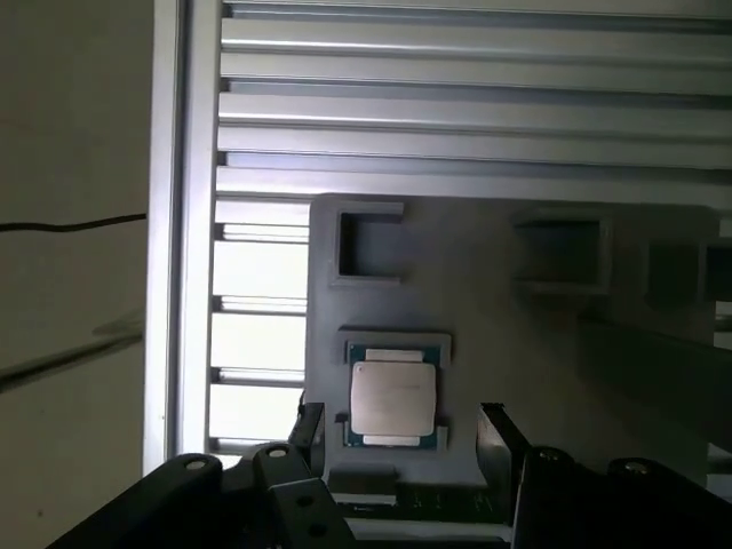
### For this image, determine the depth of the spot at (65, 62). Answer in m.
Somewhere near 1.057 metres.

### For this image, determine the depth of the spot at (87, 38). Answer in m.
Somewhere near 1.055 metres.

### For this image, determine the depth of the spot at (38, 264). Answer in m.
Somewhere near 1.070 metres.

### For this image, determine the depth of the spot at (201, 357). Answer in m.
Somewhere near 0.250 metres.

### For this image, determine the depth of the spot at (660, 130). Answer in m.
Somewhere near 0.241 metres.

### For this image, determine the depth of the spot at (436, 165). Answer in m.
Somewhere near 0.245 metres.

